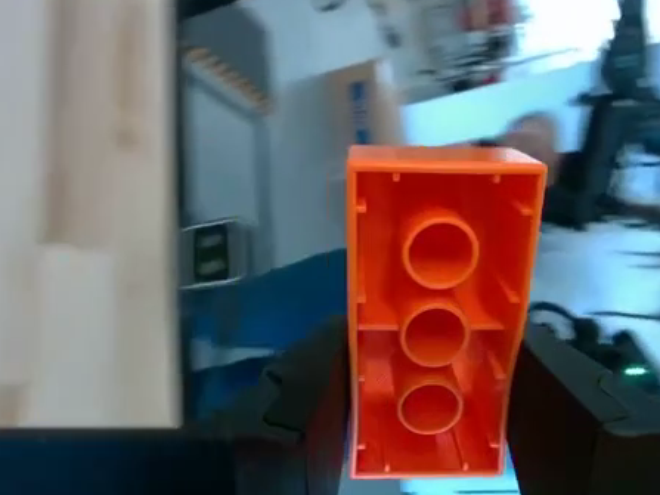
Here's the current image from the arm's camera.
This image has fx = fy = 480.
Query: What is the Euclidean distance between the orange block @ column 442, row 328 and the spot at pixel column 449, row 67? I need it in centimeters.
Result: 398
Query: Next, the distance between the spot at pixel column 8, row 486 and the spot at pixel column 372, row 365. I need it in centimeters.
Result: 7
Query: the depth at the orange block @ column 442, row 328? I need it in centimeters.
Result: 9
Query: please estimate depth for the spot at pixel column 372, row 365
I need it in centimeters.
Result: 10
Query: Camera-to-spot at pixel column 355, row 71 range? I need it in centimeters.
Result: 319
